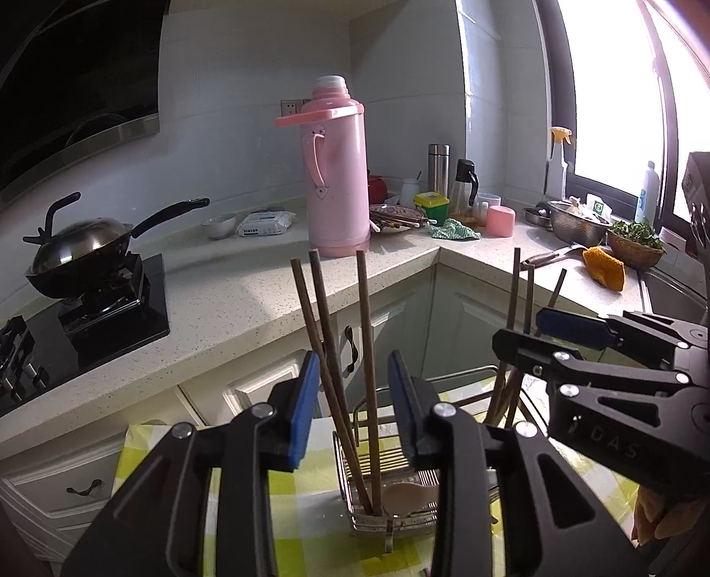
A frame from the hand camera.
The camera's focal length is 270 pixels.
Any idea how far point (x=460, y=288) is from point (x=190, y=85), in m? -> approximately 0.99 m
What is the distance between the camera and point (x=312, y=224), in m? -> approximately 0.55 m
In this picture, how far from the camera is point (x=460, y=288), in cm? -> approximately 61 cm
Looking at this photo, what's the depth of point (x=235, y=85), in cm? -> approximately 64 cm
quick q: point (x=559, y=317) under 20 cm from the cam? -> yes
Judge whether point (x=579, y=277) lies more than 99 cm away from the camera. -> no
